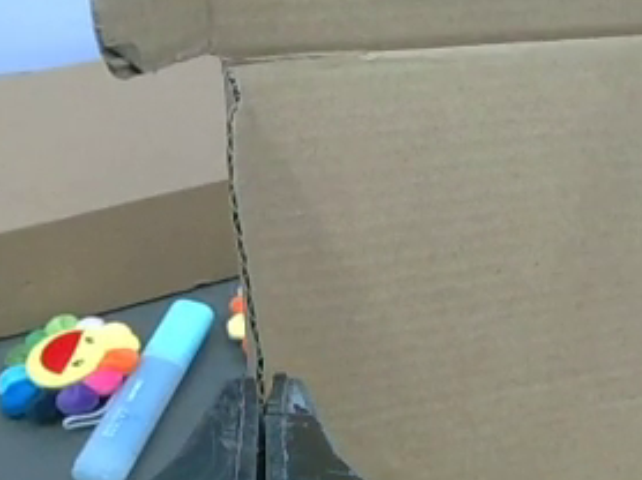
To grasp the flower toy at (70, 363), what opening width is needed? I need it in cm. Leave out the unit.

7

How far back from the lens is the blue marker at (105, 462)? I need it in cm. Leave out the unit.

39

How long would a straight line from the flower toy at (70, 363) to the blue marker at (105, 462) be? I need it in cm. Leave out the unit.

6

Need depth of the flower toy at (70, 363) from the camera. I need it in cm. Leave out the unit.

43

